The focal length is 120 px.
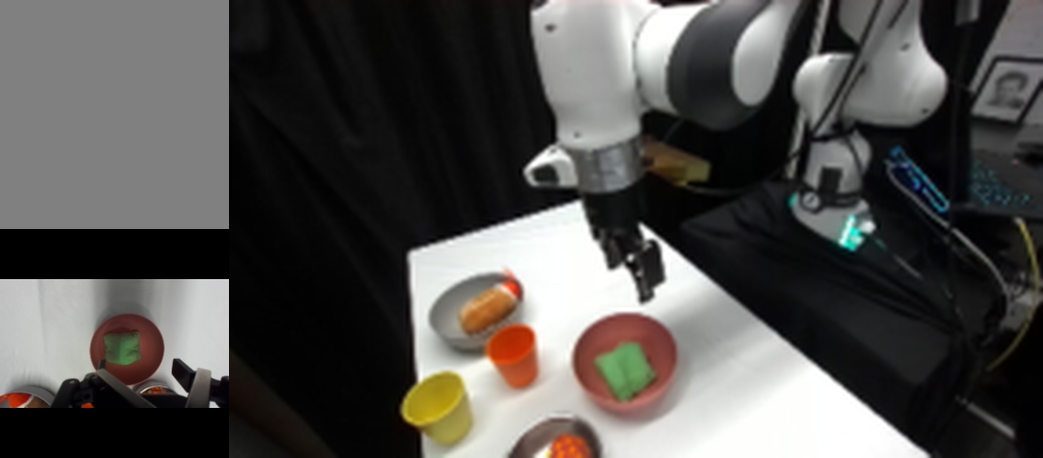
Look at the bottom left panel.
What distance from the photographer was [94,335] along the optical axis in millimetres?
281

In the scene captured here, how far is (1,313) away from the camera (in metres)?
0.32

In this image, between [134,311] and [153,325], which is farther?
[134,311]

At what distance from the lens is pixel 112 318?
10.74 inches

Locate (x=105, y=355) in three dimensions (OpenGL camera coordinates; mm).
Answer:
(-25, -28, -334)

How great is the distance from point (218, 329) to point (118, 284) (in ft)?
1.00

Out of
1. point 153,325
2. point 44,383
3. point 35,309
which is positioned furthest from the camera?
point 44,383

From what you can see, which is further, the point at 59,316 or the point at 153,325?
the point at 59,316

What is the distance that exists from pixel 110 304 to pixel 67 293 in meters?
0.11

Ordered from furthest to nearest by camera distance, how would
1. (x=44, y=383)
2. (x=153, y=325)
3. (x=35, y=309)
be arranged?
(x=44, y=383) → (x=35, y=309) → (x=153, y=325)

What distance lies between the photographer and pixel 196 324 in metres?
0.34

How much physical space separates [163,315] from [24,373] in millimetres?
421

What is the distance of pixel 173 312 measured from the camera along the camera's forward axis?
1.092 ft

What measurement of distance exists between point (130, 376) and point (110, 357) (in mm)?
74

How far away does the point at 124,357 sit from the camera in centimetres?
32.7

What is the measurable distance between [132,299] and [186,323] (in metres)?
0.16

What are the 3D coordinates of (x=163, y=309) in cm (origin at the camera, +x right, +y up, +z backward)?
(12.8, 9.6, -33.0)

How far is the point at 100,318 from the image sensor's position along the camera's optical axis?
12.92 inches

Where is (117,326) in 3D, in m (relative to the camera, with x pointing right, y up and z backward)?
(0.006, 0.048, -0.323)

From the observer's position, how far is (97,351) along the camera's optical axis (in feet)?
1.02

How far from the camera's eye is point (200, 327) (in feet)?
1.13

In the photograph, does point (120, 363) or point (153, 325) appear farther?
point (120, 363)

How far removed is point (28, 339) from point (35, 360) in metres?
0.06
